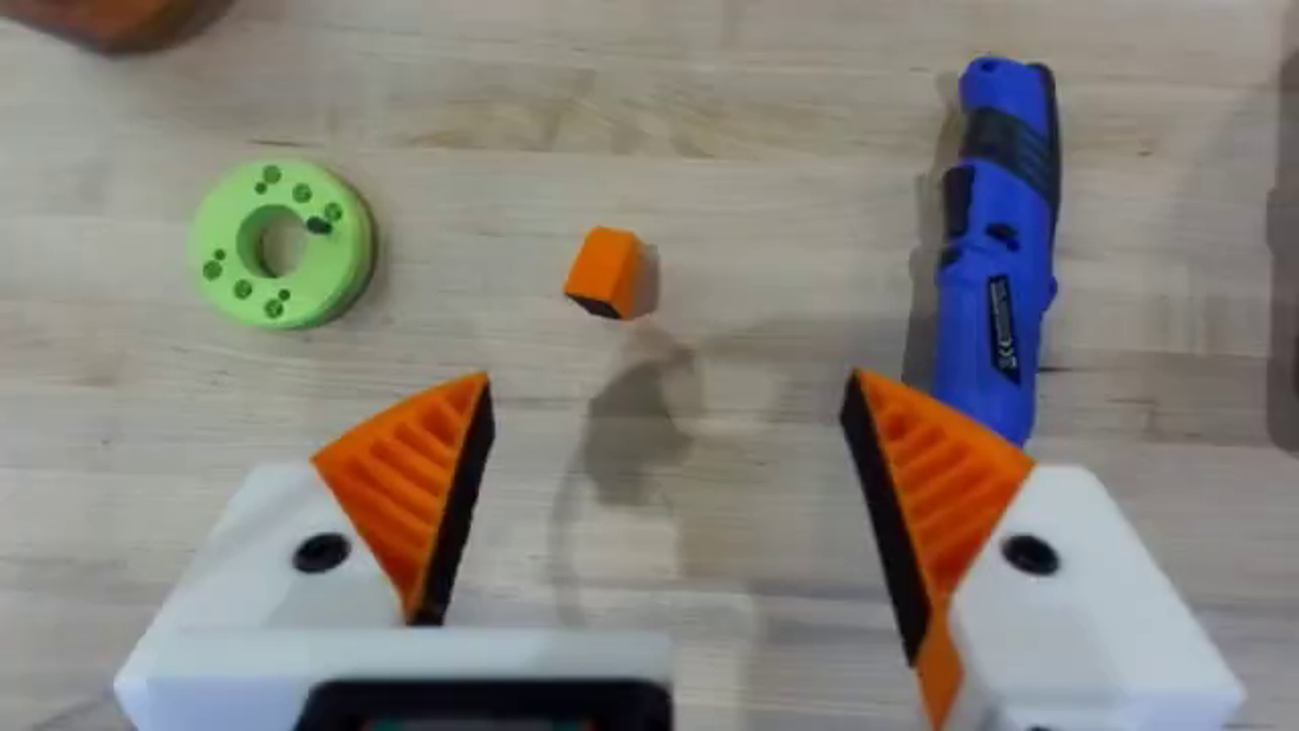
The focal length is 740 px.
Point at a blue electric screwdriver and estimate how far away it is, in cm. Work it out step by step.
Pixel: (1003, 181)
Opposite edges: (947, 245), (1052, 254)
Apparent size = √((1052 - 947)² + (254 - 245)²) = 105 px
True size ≈ 4.7 cm
Distance = focal length · true size / apparent size = 740 · 4.7 / 105 = 33.1 cm
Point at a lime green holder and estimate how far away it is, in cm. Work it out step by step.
Pixel: (272, 189)
Opposite edges: (189, 244), (374, 244)
Apparent size = 374 - 189 = 185 px
True size ≈ 9.3 cm
Distance = focal length · true size / apparent size = 740 · 9.3 / 185 = 37.2 cm
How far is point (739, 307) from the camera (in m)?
0.389
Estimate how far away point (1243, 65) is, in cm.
38.6
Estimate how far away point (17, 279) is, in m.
0.404
